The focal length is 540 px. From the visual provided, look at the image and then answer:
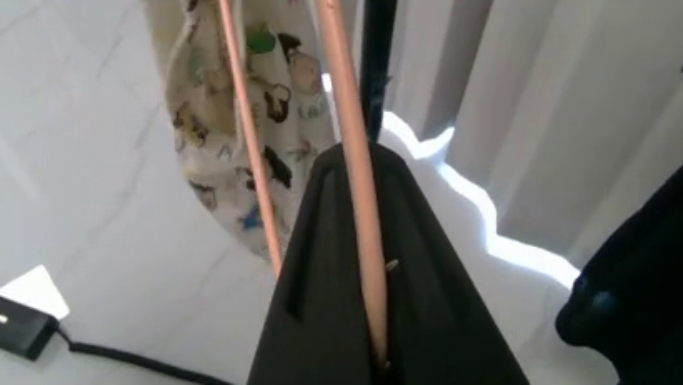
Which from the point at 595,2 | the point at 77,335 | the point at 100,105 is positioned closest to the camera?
the point at 595,2

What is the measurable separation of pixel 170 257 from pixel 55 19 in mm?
1045

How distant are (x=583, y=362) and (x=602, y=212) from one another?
12.85 inches

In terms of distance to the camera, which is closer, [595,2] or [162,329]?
[595,2]

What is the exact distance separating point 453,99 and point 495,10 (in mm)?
280

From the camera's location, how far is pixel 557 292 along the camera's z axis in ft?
4.07

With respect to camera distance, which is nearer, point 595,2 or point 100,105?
point 595,2

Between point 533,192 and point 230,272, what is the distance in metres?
0.69

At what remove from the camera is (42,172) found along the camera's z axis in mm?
1400

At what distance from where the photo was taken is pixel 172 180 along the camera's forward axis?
55.10 inches

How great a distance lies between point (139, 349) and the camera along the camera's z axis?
3.741 ft

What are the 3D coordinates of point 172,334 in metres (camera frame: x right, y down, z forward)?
(-0.367, 0.307, 1.165)

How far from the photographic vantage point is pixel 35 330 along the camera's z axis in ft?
3.63

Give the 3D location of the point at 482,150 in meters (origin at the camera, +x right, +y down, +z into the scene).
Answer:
(0.326, -0.098, 1.270)

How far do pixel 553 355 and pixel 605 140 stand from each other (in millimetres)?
483

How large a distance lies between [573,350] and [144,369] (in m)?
0.91

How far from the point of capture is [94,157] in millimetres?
1440

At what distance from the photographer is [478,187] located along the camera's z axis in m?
1.33

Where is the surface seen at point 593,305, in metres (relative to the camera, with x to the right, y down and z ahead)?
(0.353, 0.158, 0.781)

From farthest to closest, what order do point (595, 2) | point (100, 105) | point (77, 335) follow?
point (100, 105) > point (77, 335) > point (595, 2)

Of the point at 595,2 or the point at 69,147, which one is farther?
the point at 69,147

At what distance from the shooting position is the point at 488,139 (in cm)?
123.5

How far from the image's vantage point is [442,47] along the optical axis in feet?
3.93
